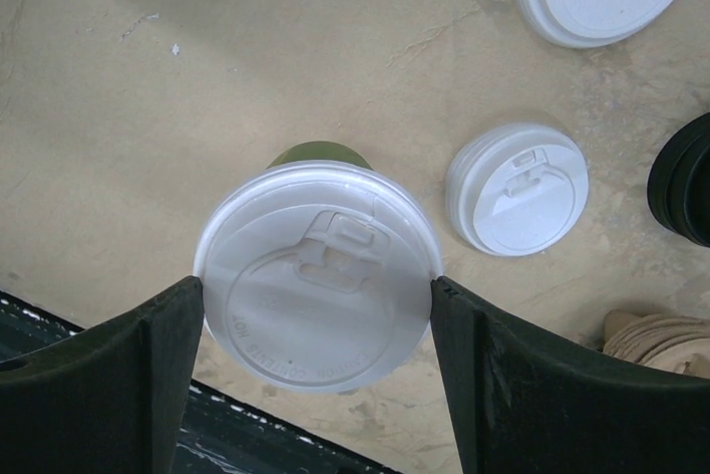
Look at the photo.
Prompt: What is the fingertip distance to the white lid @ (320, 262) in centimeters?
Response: 1.0 cm

